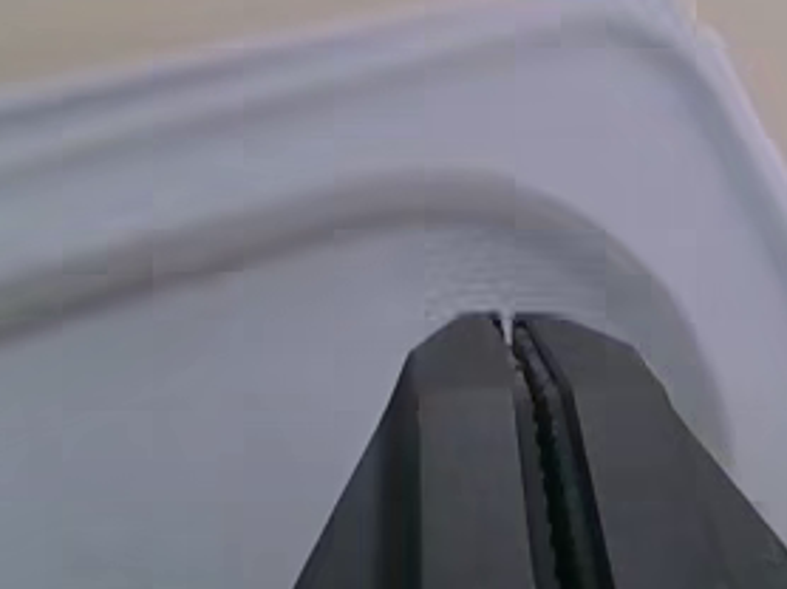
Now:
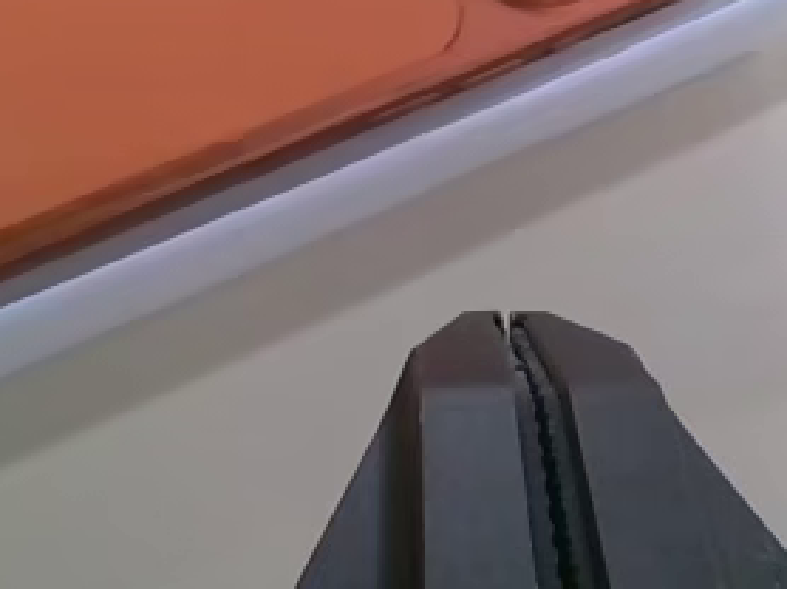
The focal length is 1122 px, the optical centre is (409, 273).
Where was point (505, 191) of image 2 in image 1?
out of view
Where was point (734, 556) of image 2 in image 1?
on the gripper
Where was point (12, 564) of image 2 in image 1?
out of view
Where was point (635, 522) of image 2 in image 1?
on the gripper
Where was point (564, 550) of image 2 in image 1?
on the gripper
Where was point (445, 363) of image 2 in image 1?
on the gripper
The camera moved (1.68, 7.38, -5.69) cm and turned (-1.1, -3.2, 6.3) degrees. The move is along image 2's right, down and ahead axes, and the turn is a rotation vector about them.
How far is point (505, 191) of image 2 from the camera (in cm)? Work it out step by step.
In image 1: out of view, so can't triangulate
Estimated depth ≈ 17.1 cm
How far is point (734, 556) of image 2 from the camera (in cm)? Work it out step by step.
In image 1: it moves with the camera, so can't triangulate
Estimated depth ≈ 6.7 cm
